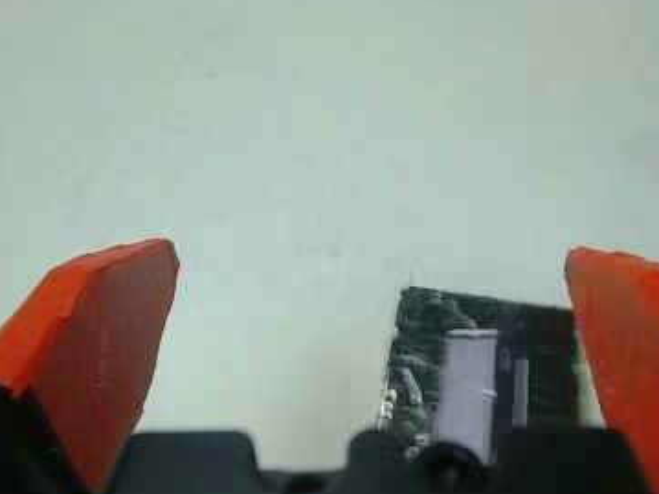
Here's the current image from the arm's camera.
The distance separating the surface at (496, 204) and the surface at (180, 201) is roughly fourteen centimetres.
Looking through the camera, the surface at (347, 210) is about twenty-five centimetres away.
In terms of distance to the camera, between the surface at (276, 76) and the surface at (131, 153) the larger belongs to the surface at (276, 76).
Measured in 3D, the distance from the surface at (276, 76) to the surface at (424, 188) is ten centimetres.
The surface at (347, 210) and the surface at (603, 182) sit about thirteen centimetres from each other.
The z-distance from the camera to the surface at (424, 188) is twenty-six centimetres.
